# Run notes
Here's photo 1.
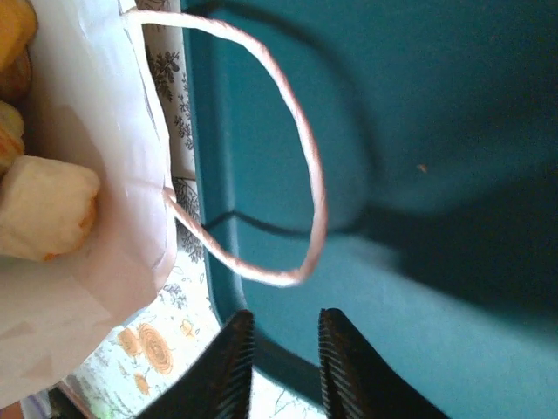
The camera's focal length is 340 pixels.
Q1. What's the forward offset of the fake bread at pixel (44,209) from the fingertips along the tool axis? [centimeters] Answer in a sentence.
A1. Measured along the approach axis, the fingertips are short of the fake bread at pixel (44,209) by 6.9 cm.

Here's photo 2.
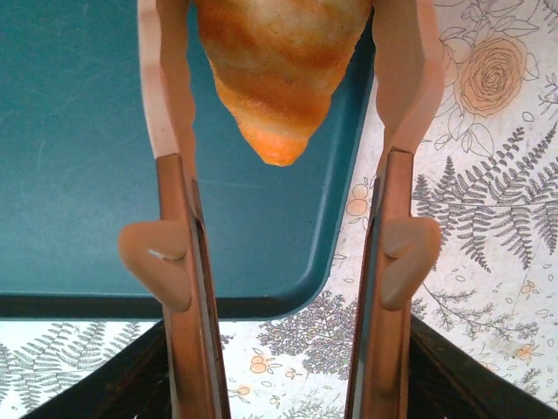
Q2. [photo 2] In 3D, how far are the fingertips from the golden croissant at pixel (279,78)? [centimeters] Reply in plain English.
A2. Distance from the fingertips to the golden croissant at pixel (279,78): 8.2 cm.

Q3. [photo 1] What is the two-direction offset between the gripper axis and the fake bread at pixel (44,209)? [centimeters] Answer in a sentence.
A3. To center the fake bread at pixel (44,209) on the tool axis, the gripper moves 11.2 cm left and 0.2 cm up.

